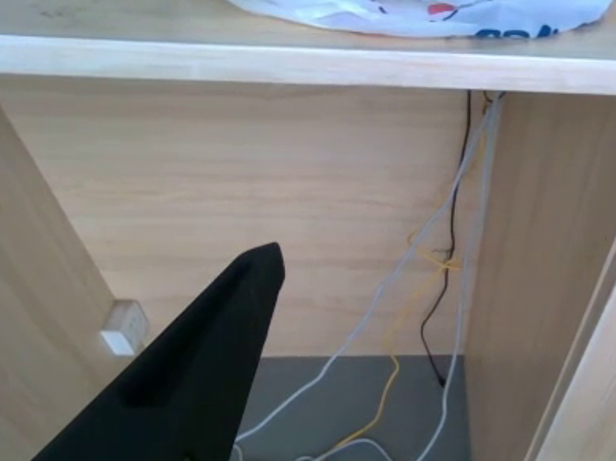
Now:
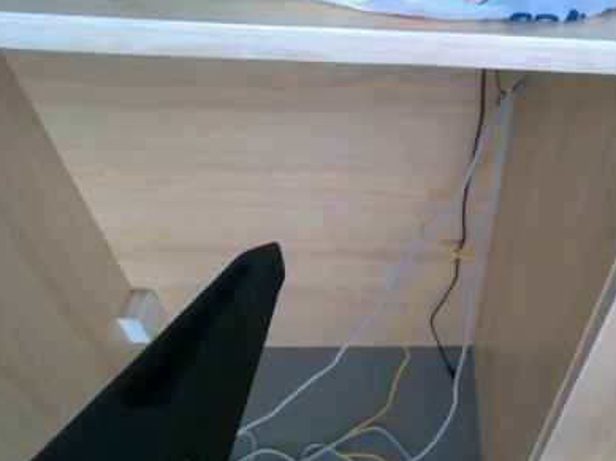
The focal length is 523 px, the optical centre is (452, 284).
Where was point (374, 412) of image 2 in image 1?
[363, 424]
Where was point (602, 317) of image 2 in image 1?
[587, 338]
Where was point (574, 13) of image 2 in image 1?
[545, 29]
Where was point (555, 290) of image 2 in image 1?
[540, 306]
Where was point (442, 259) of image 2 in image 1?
[431, 268]
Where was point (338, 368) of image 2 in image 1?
[327, 378]
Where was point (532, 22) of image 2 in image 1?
[502, 39]
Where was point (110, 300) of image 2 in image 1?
[92, 311]
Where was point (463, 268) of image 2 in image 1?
[452, 278]
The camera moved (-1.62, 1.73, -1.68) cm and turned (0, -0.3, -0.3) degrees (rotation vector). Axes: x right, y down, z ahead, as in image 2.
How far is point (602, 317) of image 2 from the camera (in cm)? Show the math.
Same point in image 1: (587, 338)
Lens distortion: small
With the camera's turn undone = (587, 338) rotated by (0, 0.3, 0.3) degrees = (590, 339)
Disparity in y = 339 - 317 = 22 px
Pixels from centre = 339 - 284 = 55 px
Depth = (focal length * move down - pixels from centre * move ahead) / disparity = (523 * 1.73 - 55 * (-1.68)) / 22 = (904.79 - (-92.4)) / 22 = 997.19 / 22 = 45.3 cm
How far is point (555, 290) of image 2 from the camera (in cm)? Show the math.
Same point in image 1: (540, 306)
Lens distortion: small
With the camera's turn undone = (540, 306) rotated by (0, 0.3, 0.3) degrees = (543, 306)
Disparity in y = 306 - 290 = 16 px
Pixels from centre = 306 - 284 = 22 px
Depth = (focal length * move down - pixels from centre * move ahead) / disparity = (523 * 1.73 - 22 * (-1.68)) / 16 = (904.79 - (-36.96)) / 16 = 941.75 / 16 = 58.9 cm
